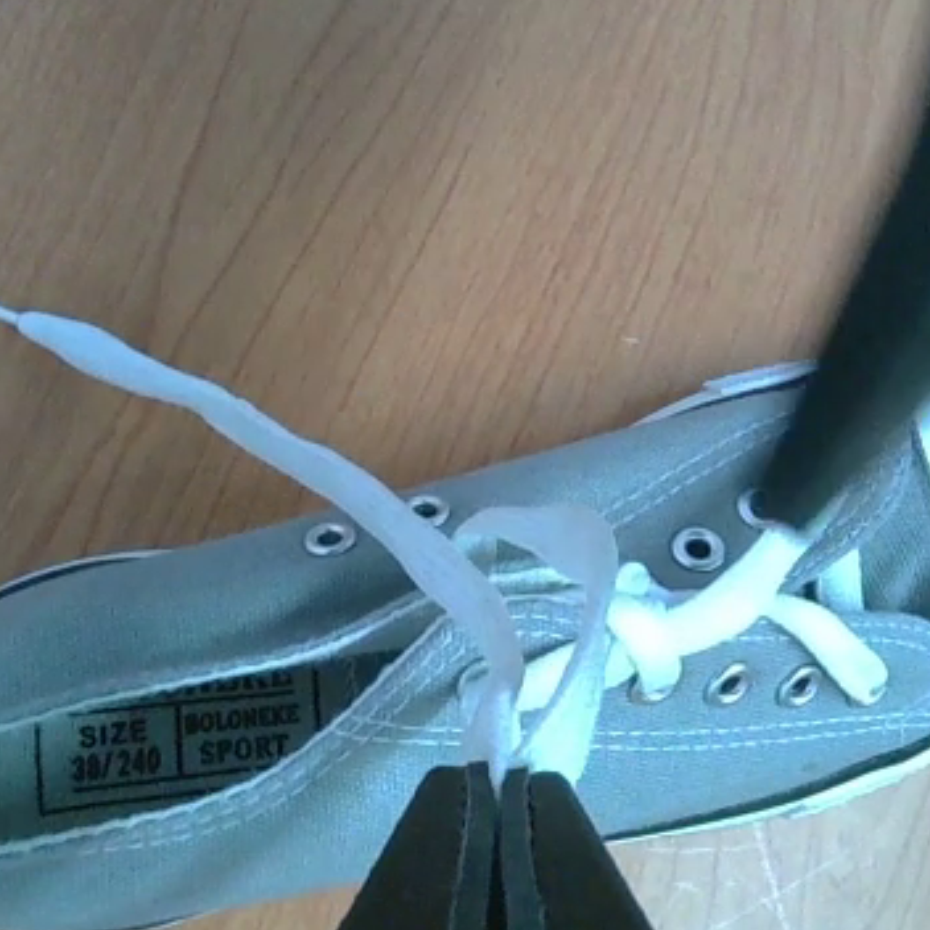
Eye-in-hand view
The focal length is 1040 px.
the sneaker from gripper fingertips:
11.3 centimeters.
